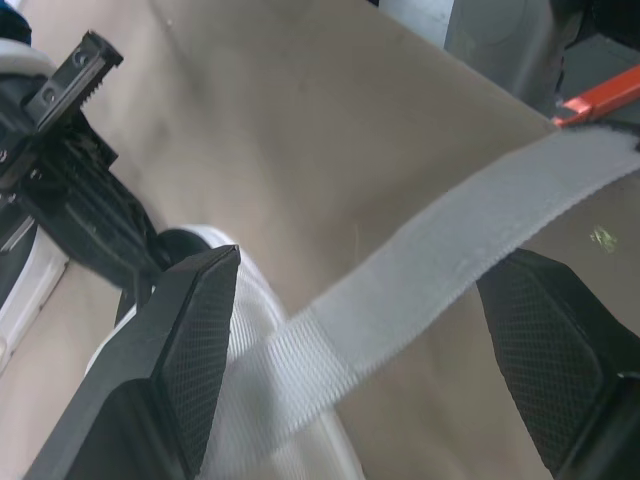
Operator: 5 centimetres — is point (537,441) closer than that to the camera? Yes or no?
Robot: no
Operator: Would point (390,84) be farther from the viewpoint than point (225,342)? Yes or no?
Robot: yes
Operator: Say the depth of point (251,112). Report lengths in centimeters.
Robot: 17.9 centimetres
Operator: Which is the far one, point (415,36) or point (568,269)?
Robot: point (415,36)
